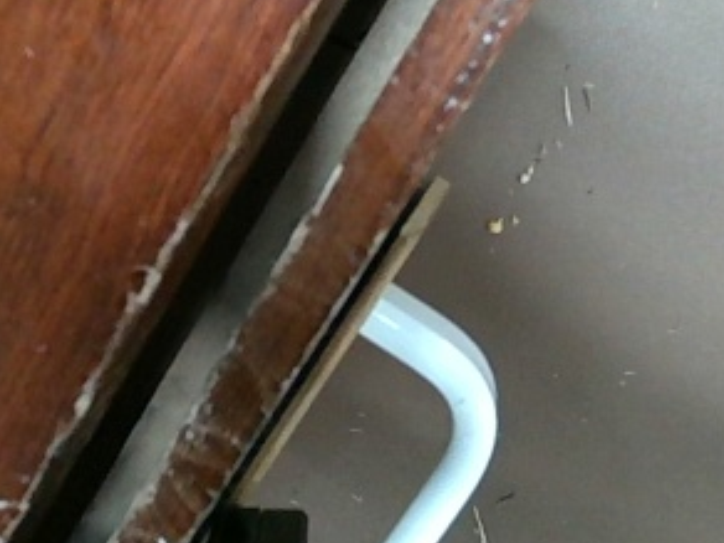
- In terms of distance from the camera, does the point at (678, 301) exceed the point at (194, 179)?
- yes
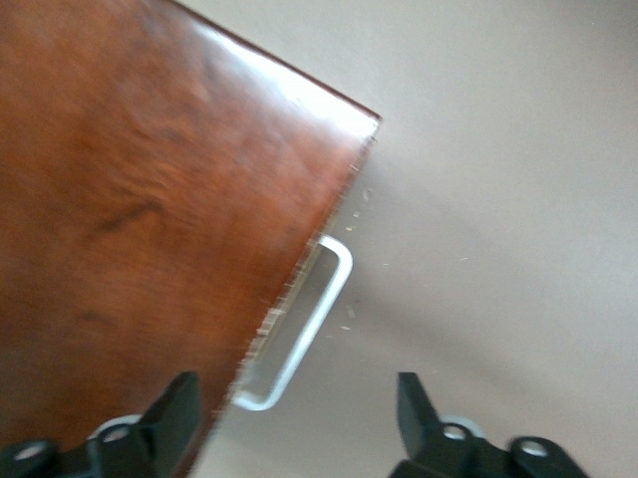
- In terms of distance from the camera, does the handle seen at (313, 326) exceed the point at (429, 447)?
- yes
